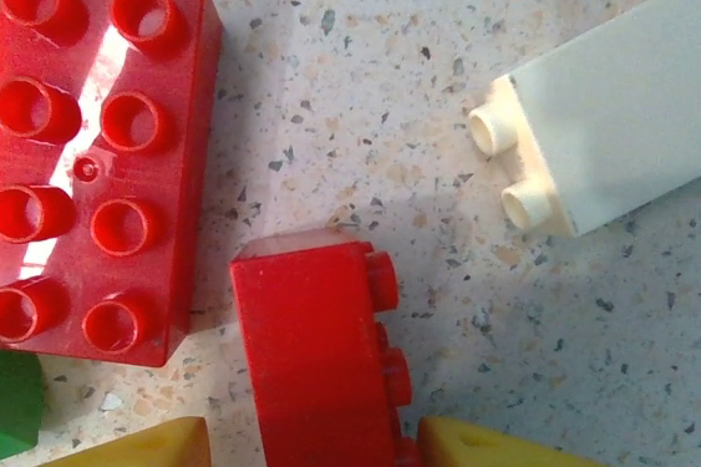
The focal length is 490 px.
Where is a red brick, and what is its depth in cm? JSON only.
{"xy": [321, 380], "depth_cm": 7.3}
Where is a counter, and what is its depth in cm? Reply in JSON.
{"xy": [340, 81], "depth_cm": 9.6}
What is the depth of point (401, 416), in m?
0.105
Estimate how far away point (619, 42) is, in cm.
8.2
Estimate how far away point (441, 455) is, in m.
0.077
